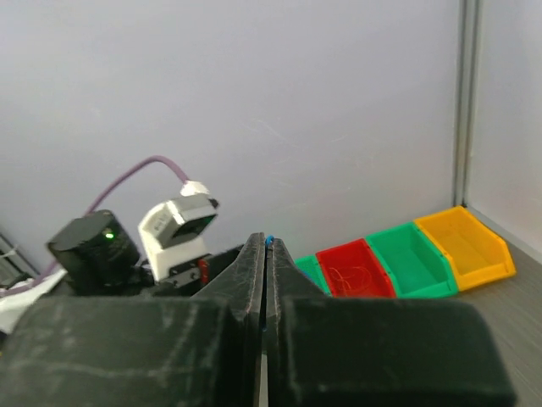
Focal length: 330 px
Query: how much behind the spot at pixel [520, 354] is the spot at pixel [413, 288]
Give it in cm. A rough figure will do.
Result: Approximately 16 centimeters
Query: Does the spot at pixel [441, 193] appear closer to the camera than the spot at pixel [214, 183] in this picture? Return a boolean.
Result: False
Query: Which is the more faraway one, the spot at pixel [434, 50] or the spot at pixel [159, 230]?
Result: The spot at pixel [434, 50]
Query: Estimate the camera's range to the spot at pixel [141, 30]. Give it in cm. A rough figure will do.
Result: Approximately 55 centimeters
